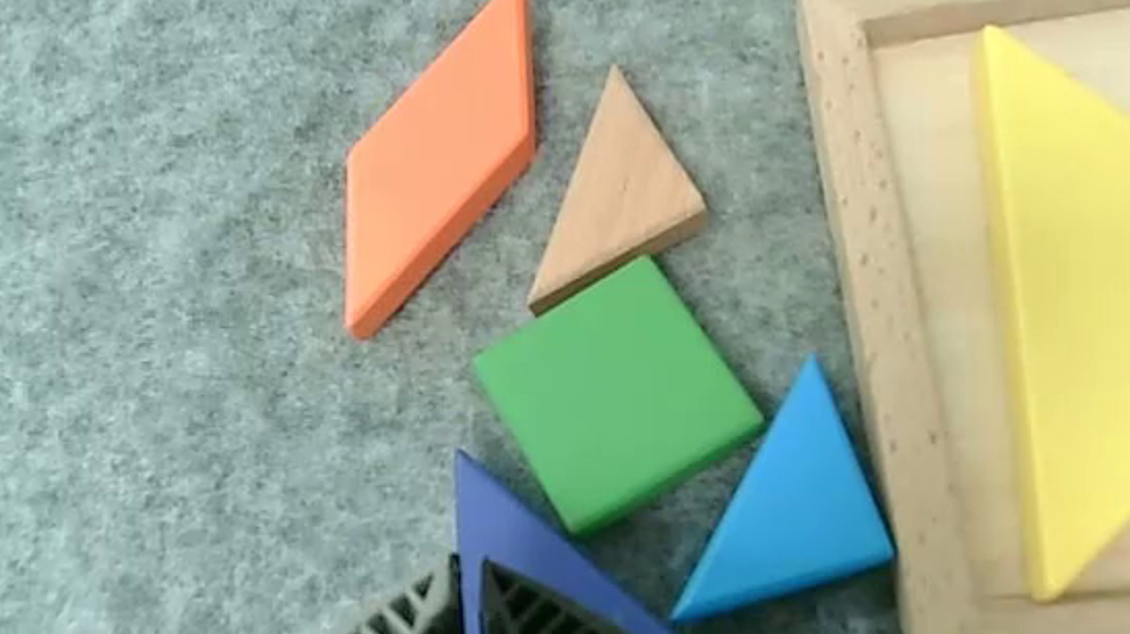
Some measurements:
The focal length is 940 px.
- Tell me whether the tan triangle at column 631, row 205 is left or right of the wooden triangle at column 1108, row 222 in the image.
- Left.
- To get to the wooden triangle at column 1108, row 222, must the light blue triangle at column 800, row 529 move right or left in the picture?
- Right.
- To place the tan triangle at column 631, row 205 at the green square at column 616, row 395, would a person move it down or up in the picture?
- Down.
- Express, in the camera's frame, the shift needed to bring the wooden triangle at column 1108, row 222 to the location of the green square at column 616, row 395: left/right, up/down, forward/back.
- Left by 7.1 cm / down by 2.5 cm / forward by 1.1 cm.
- Does the green square at column 616, row 395 have a width above 5.5 cm? (Y/N)
- N.
